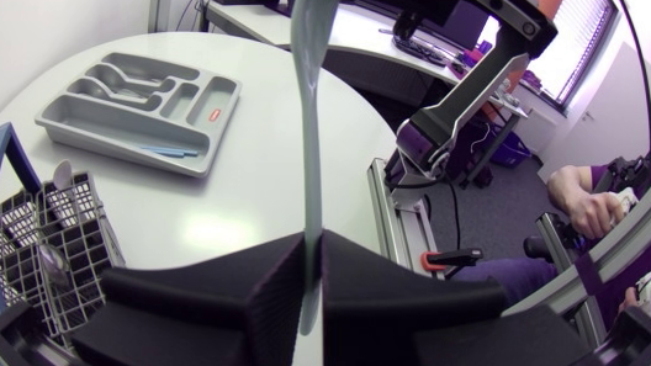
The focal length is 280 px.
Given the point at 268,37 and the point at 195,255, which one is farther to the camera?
the point at 268,37

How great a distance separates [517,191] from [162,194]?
271.2 cm

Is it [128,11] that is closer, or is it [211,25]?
[128,11]

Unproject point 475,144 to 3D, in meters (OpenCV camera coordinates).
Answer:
(1.068, -0.258, 1.776)

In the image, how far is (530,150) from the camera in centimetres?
278.7

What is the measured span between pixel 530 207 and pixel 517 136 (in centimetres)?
81.5

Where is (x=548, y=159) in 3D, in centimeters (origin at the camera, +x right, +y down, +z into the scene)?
(275.3, -23.2, 264.8)

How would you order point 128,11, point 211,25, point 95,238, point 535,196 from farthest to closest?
point 535,196 → point 211,25 → point 128,11 → point 95,238

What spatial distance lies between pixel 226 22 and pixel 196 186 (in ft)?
3.305

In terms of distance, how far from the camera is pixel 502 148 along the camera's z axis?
7.156 feet

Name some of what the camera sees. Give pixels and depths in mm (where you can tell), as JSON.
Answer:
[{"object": "upright spoon", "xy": [62, 174]}, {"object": "pale blue strip", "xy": [173, 150], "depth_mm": 406}]

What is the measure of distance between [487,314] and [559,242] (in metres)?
0.649

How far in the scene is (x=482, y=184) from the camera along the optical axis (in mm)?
1973

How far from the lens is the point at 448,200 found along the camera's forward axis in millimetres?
1763

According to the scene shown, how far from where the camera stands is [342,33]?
1198 mm

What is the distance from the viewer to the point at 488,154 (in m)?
1.723

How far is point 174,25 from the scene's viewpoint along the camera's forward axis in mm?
1089

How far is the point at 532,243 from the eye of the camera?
72.9cm
